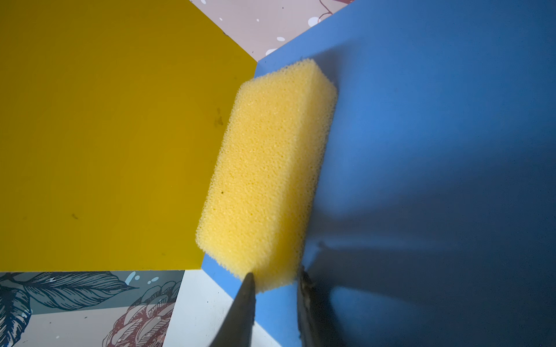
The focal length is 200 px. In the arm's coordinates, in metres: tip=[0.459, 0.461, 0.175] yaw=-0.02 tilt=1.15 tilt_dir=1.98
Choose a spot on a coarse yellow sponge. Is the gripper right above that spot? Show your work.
Coarse yellow sponge: at (268, 168)
Going straight down, the gripper lands at: (275, 282)
Error right in the image ≈ 0.011 m (as if seen from straight overhead; perspective puts the point's pixel left of the landing spot)
Error up in the image ≈ 0.048 m
Image right, in the arm's axes = (cos(yaw), sin(yaw)) = (cos(-0.02), sin(-0.02)) = (1.000, -0.020)
Image up, in the arm's axes = (-sin(yaw), cos(yaw)) = (0.020, 1.000)
Move = error right * image right + error up * image up = 0.011 * (1.000, -0.020) + 0.048 * (0.020, 1.000) = (0.012, 0.048) m
Target = tip + move = (0.459, 0.461) + (0.012, 0.048) = (0.471, 0.509) m
Length of the move = sqrt(0.012^2 + 0.048^2) = 0.049 m
Lined up (within 0.02 m)? 0.049 >= 0.02, so no
